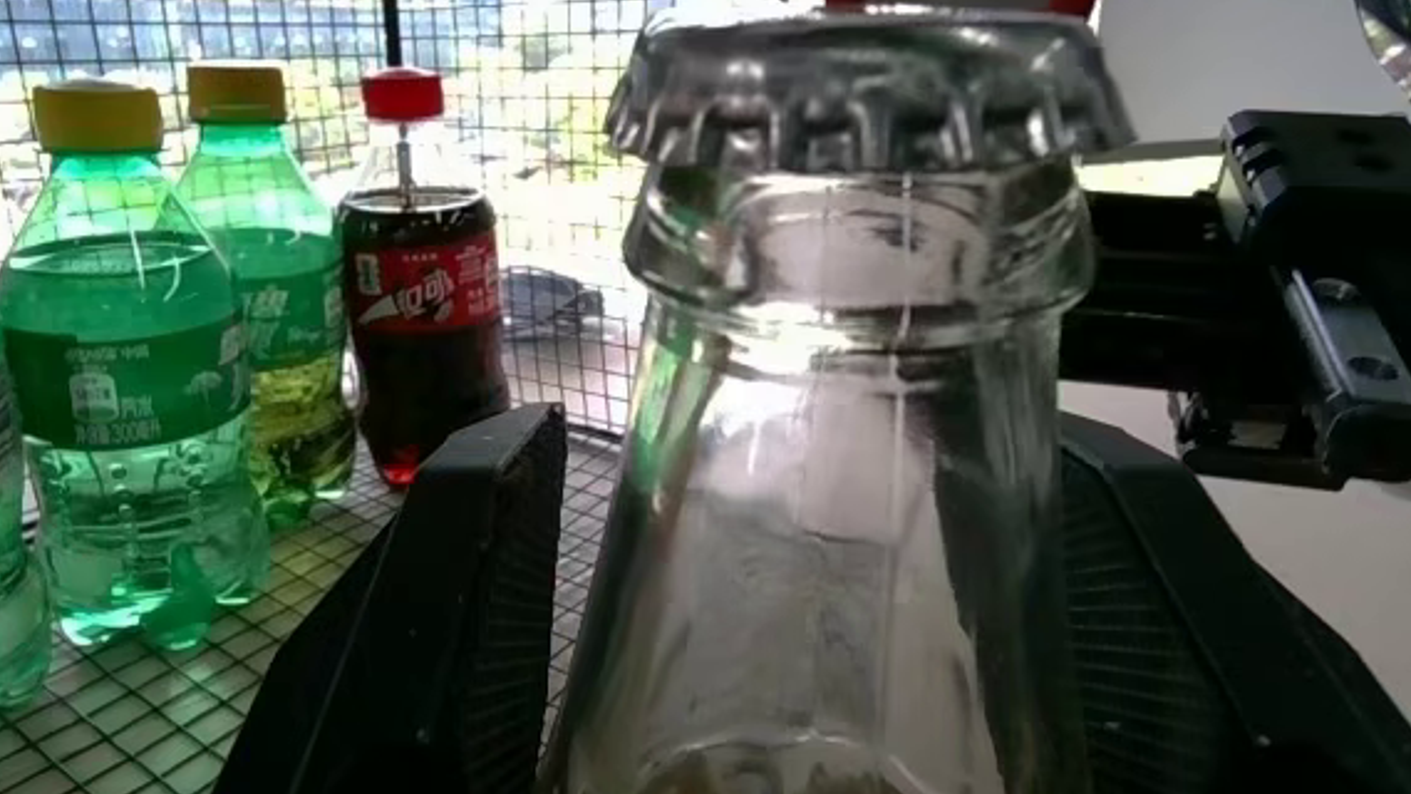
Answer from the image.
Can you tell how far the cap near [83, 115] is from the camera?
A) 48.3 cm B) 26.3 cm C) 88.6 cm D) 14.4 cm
B
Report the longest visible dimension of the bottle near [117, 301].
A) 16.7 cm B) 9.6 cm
A
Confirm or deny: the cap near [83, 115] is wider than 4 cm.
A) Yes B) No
B
